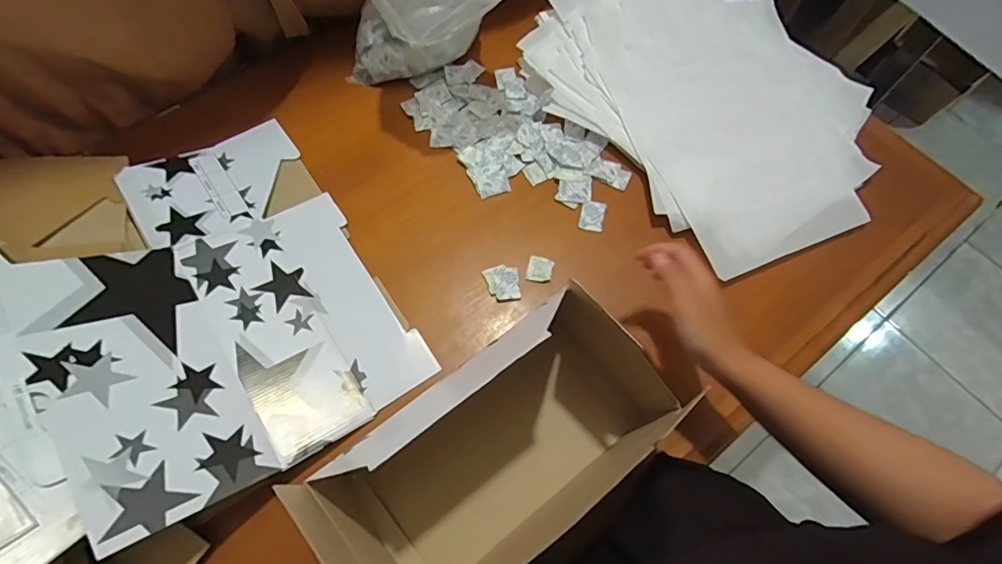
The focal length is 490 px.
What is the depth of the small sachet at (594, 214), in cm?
62.1
